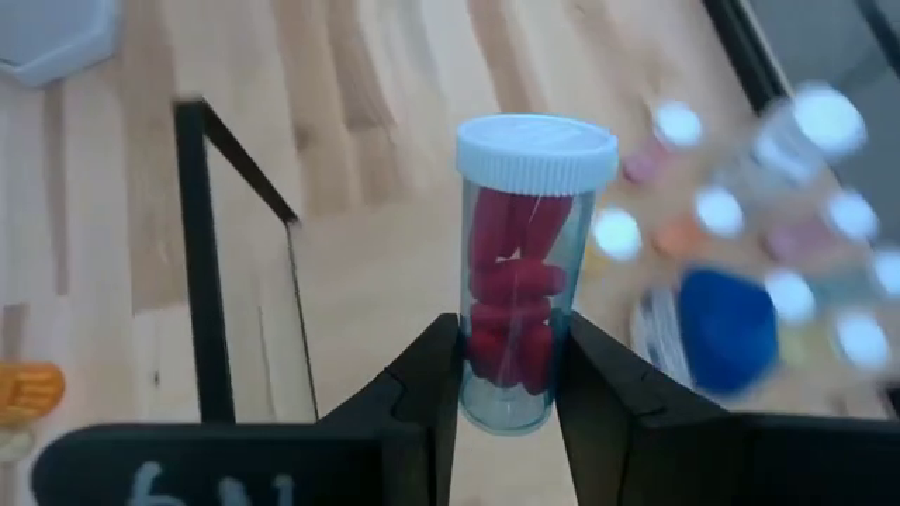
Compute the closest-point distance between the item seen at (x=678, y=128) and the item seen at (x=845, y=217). 3.2 inches
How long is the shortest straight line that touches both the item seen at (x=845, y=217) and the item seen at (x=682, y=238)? 1.6 inches
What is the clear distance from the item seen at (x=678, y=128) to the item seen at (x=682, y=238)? 1.3 inches
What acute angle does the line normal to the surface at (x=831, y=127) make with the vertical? 2 degrees
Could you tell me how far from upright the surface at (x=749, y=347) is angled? 84 degrees
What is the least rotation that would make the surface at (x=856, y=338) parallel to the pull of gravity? 85 degrees
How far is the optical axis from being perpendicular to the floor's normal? 74 degrees
